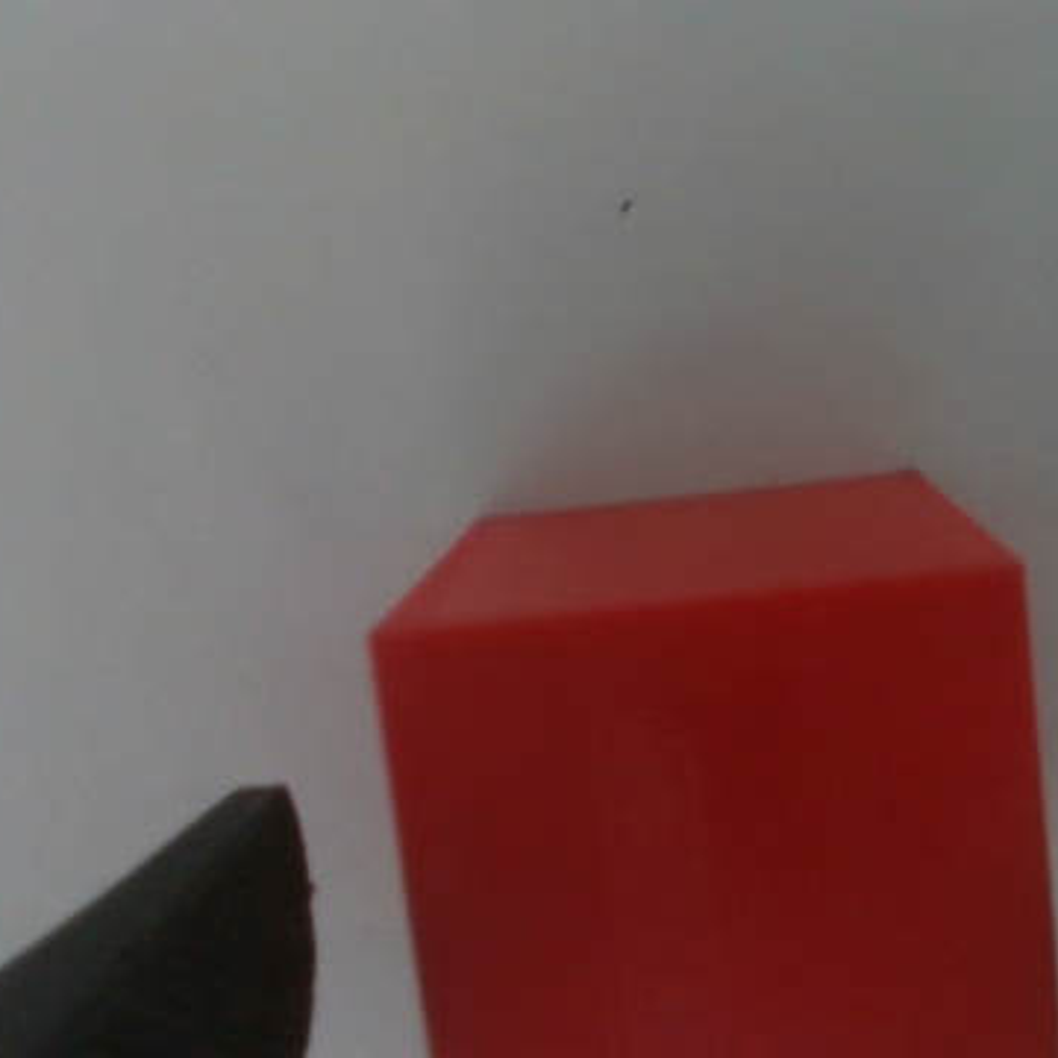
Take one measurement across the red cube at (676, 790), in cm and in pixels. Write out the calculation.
Physical size ≈ 5.3 cm
Edge pixels: (397, 814), (1038, 759)
Size in pixels = √((1038 − 397)² + (814 − 759)²) = 643 px
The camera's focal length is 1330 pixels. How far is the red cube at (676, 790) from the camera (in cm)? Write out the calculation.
Depth = focal length × physical size ÷ size in pixels = 1330 × 5.3 ÷ 643 = 11.0 cm
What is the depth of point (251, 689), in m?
0.161
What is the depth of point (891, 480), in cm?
15.5
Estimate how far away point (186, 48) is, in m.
0.151
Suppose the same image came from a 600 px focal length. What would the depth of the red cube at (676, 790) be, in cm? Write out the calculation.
Depth = focal length × physical size ÷ size in pixels = 600 × 5.3 ÷ 643 = 4.9 cm
